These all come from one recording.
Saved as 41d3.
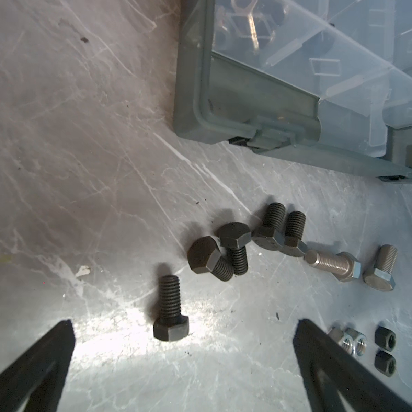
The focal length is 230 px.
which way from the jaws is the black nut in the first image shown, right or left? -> right
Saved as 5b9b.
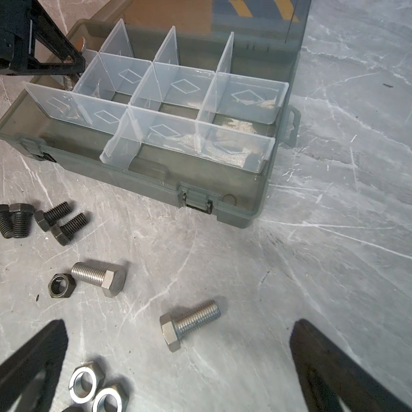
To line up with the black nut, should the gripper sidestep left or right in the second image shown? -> left
